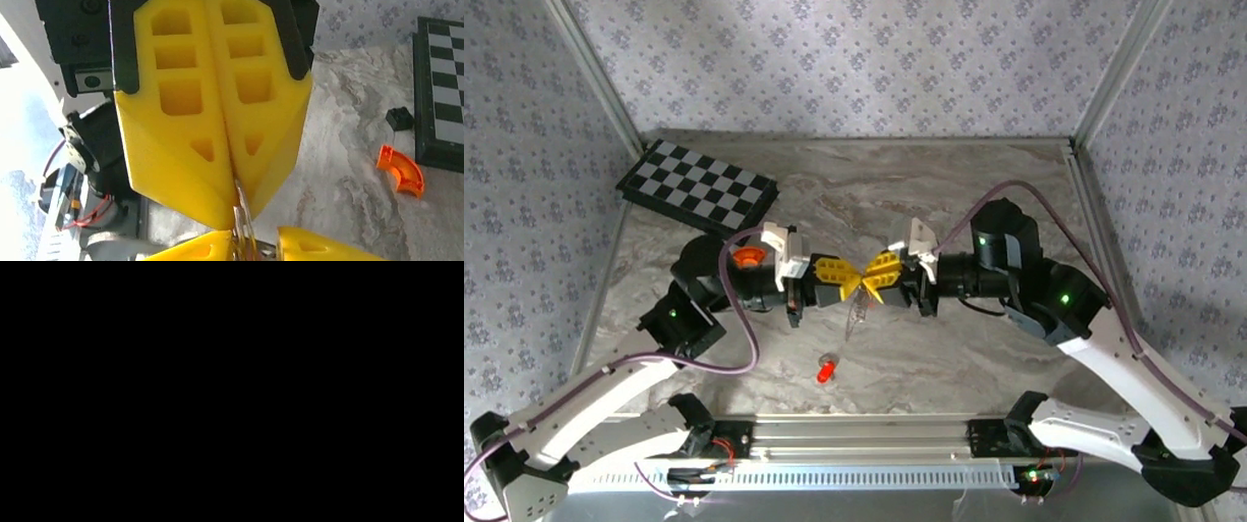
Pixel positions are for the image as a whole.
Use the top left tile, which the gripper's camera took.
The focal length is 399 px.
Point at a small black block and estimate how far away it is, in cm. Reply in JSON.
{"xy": [398, 119], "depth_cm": 62.4}
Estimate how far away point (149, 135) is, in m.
0.09
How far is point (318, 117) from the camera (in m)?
0.65
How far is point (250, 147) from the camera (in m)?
0.09
